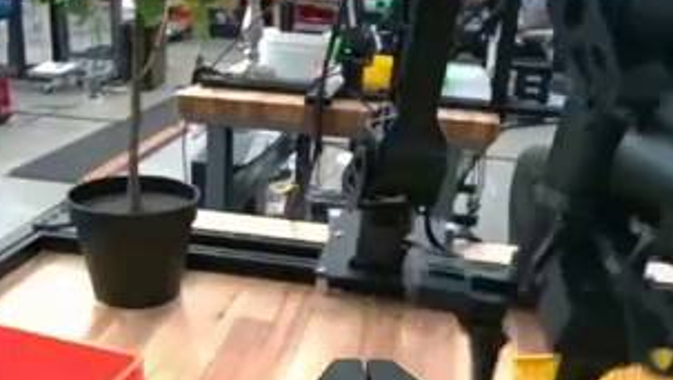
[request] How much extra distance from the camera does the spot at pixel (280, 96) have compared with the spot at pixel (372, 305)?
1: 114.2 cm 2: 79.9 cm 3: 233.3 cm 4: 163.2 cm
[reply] 1
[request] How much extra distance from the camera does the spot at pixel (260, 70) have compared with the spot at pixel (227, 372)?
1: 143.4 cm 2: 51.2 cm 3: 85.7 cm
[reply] 1
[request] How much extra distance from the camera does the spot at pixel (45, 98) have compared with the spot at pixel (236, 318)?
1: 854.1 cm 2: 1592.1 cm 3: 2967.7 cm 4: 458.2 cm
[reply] 4
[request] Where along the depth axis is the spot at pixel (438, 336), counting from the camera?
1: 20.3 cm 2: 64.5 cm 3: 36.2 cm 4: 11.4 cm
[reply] 2
